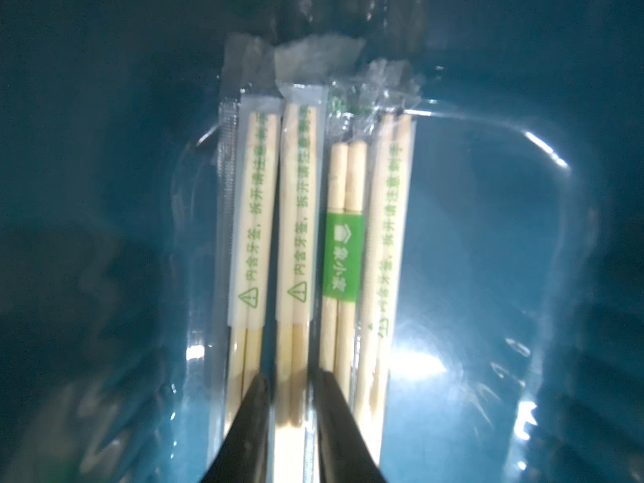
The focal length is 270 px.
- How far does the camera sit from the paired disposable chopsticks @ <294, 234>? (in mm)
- around 83 mm
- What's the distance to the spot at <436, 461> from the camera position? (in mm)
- around 106 mm
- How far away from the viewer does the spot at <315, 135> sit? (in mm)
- around 80 mm
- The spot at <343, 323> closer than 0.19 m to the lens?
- yep
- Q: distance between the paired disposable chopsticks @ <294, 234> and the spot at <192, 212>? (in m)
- around 0.036 m
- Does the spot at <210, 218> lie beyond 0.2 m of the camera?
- nope
